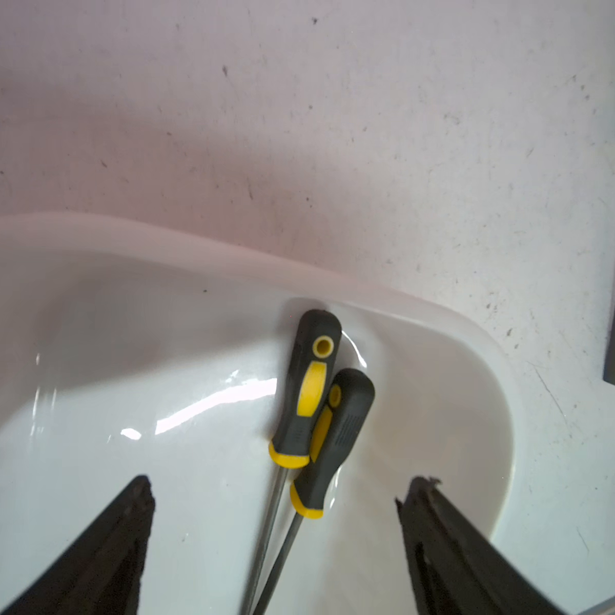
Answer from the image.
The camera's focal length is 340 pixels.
Question: How far ahead along the tool axis is the black-and-yellow handle seen at (352, 389) from the TCP, in millimeters?
Answer: 43mm.

Question: Before grasping the black-and-yellow handle seen at (352, 389), should you move the gripper right? (Y/N)
Answer: Y.

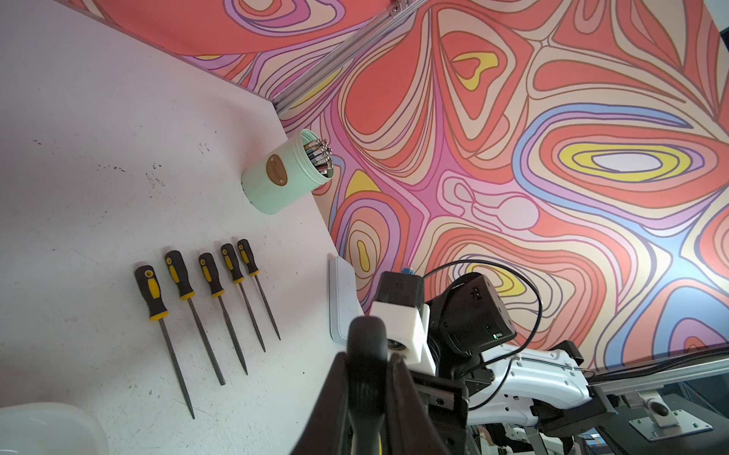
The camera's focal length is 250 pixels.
Question: How far ahead along the tool axis is the mint-green cup from the TCP, in millimeters?
Answer: 403mm.

Question: Before grasping the black-and-yellow handle seen at (145, 275), should you move the gripper right? (Y/N)
Answer: N.

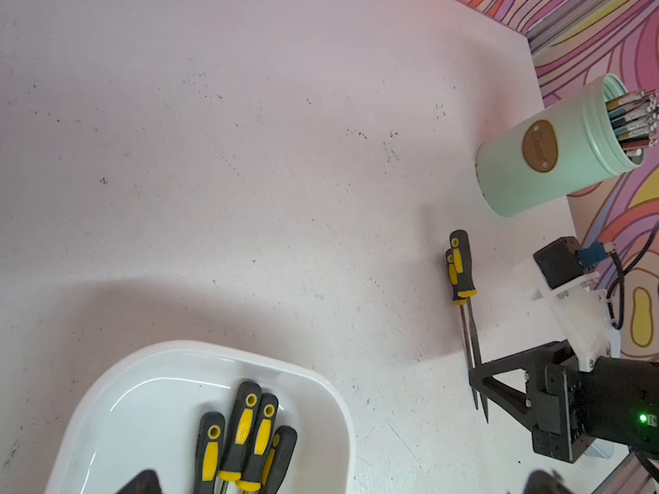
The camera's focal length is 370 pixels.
Question: How far ahead along the tool axis is the black-and-yellow handle seen at (211, 427) from the TCP, in millimeters?
Answer: 118mm.

Question: Before grasping the black-and-yellow handle seen at (211, 427), should you move the gripper right? (Y/N)
Answer: N.

